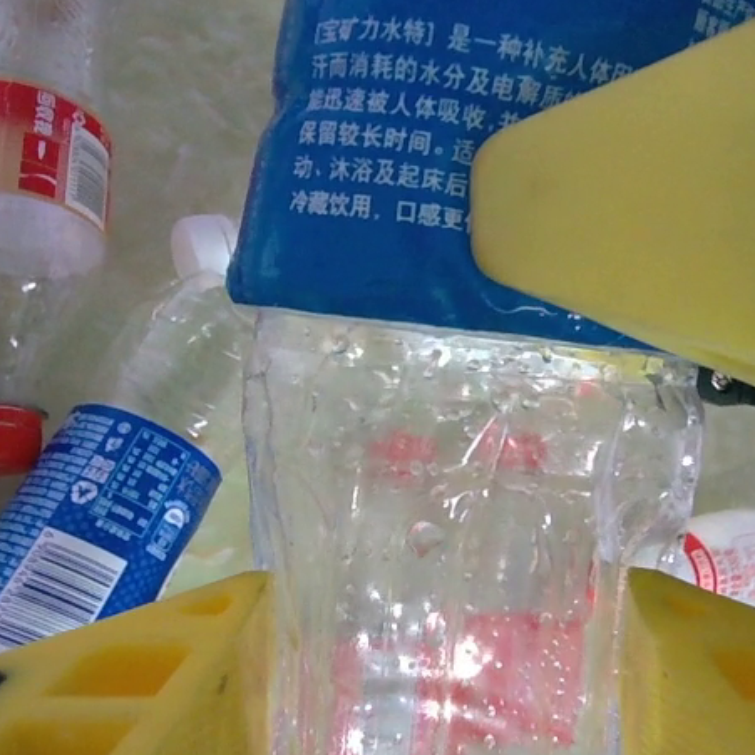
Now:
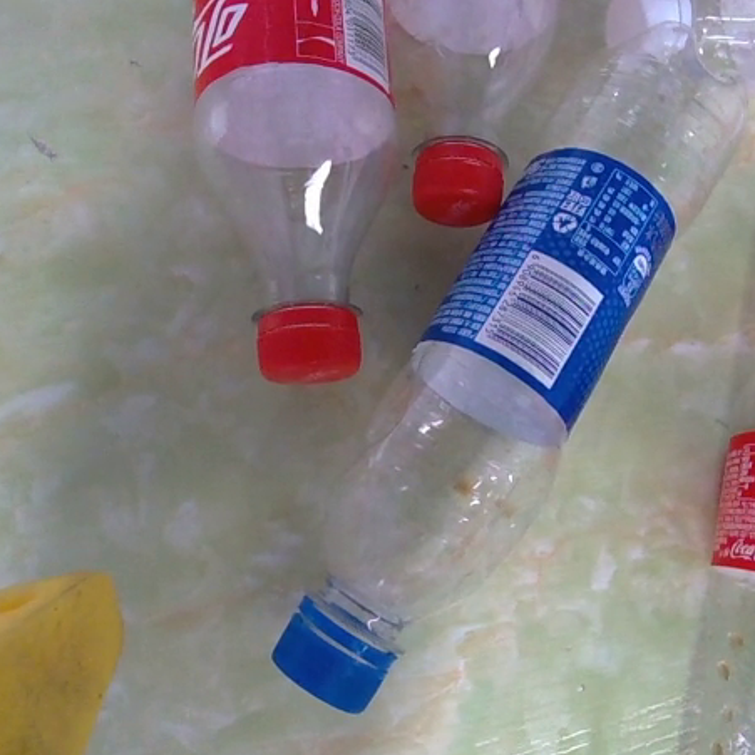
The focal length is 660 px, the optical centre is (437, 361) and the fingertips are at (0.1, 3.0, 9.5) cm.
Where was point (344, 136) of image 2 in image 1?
out of view
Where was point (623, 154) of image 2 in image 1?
[156, 409]
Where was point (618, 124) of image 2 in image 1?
[153, 378]
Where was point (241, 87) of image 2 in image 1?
out of view
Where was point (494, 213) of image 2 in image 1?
[29, 466]
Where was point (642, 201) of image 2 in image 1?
[171, 456]
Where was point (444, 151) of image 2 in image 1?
out of view
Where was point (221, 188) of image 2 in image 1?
out of view
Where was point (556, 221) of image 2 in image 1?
[75, 491]
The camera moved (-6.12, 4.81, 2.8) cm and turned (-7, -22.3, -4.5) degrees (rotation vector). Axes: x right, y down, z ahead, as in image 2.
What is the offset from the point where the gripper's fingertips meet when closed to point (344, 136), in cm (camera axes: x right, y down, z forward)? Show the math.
In image 1: out of view, so can't triangulate
Depth by eye ≈ 19.1 cm
Right of the camera = (x - centre x) · depth / focal length = (344 - 437) · 19.1 / 660 = -2.7 cm
Down from the camera = (y - centre y) · depth / focal length = (136 - 361) · 19.1 / 660 = -6.5 cm
From the fingertips = (right, down, depth) - fingertips = (-2.7, -6.5, 19.1) - (0.1, 3.0, 9.5) = (-2.8, -9.5, 9.6) cm
Would closing now pinch that exact spot? no
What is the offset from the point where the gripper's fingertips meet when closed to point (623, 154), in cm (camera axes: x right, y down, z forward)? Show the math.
In image 1: (156, 409)
Lens distortion: small
With the camera's turn undone = (156, 409) rotated by (7, 22.3, 4.5) degrees = (429, 316)
Disparity in x = 429 - 623 = -194 px
Pixels from centre = 429 - 437 = -8 px
Depth = (focal length · move right - pixels from centre · move ahead) / disparity = (660 · (-6.12) - (-8) · 2.8) / (-194) = (-4039.2 - (-22.4)) / (-194) = -4016.8 / (-194) = 20.7 cm
Right of the camera = (x - centre x) · depth / focal length = (623 - 437) · 20.7 / 660 = 5.8 cm
Down from the camera = (y - centre y) · depth / focal length = (154 - 361) · 20.7 / 660 = -6.5 cm
From the fingertips = (right, down, depth) - fingertips = (5.8, -6.5, 20.7) - (0.1, 3.0, 9.5) = (5.7, -9.5, 11.2) cm
Would closing now pinch that exact spot? no
